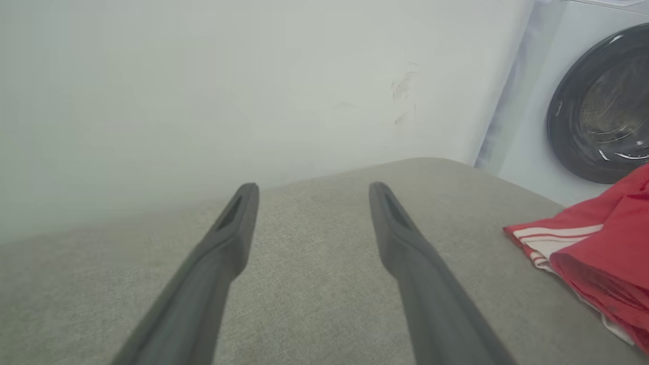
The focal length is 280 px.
Calculate the distance from point [385, 123] to the garment at [629, 249].
54.0 cm.
In this image, is the garment at [629, 249] over 40 cm away from the camera?
Nope.
Please give distance of point [140, 65] from the white washing machine at [605, 90].
120.6 cm.
What's the distance from my viewpoint to the pale wall at [217, 78]?
45.6 cm.
Of the two, point [140, 65] and the white washing machine at [605, 90], which one is farther back?
The white washing machine at [605, 90].
Point [44, 139] is how far from the camera?
36.7 cm.
